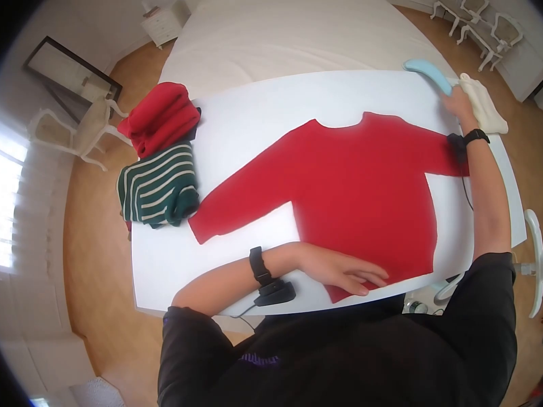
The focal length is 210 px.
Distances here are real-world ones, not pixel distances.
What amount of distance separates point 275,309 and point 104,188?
1.814m

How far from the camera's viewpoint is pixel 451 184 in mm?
349

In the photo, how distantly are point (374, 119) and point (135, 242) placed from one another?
69.5 centimetres

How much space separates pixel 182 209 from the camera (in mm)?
416

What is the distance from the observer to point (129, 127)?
1.362ft

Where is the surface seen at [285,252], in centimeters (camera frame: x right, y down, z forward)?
(2.2, 7.9, 33.0)

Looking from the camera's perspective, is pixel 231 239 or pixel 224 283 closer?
pixel 224 283

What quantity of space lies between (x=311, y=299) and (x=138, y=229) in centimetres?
47.1

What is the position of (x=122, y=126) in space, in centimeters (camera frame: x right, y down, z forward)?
(-40.4, -20.8, 42.7)

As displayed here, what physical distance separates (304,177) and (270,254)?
0.177 metres

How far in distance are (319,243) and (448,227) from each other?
31.5 centimetres

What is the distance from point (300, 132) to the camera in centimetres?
45.4

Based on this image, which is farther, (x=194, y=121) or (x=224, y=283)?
(x=194, y=121)

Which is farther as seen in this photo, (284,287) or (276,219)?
(276,219)

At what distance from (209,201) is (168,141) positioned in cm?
19.3

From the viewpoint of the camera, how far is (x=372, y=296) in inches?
14.26

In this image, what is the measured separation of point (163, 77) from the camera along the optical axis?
1.061m

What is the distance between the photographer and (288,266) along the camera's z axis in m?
0.325

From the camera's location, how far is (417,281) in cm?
36.3

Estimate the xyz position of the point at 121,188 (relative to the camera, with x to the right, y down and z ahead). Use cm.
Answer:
(-40.9, -4.4, 45.9)

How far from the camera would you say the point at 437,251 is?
1.153 ft
